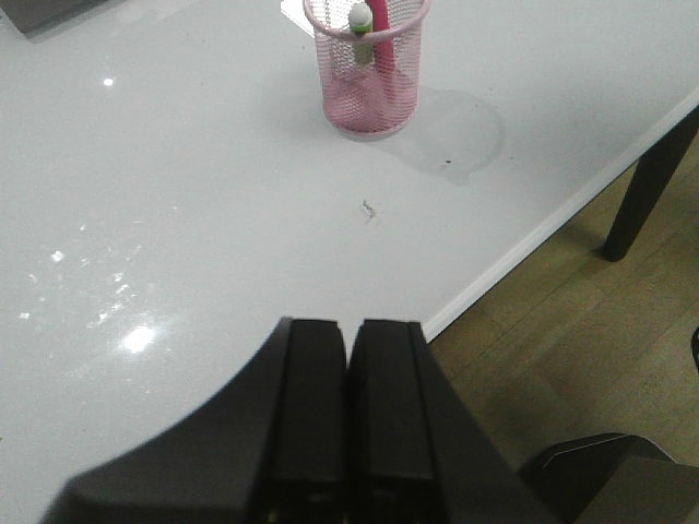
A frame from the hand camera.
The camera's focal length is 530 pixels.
Prompt: Compare the depth of the spot at column 351, row 365 and the spot at column 178, row 323. Which is farther?
Response: the spot at column 178, row 323

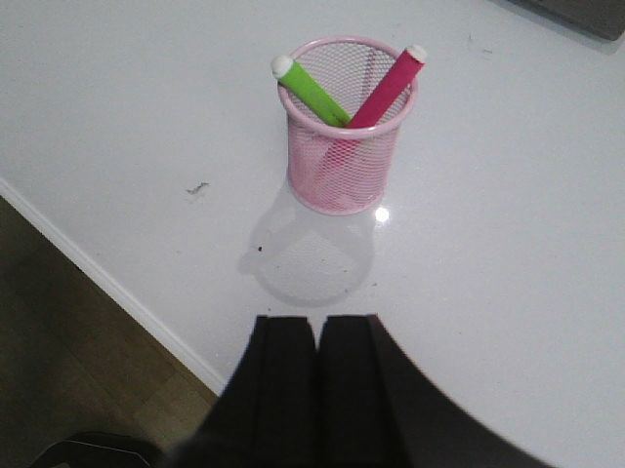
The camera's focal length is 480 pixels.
Prompt: Compare the depth of the spot at column 401, row 109 and the spot at column 573, row 218. Which is farther?
Response: the spot at column 573, row 218

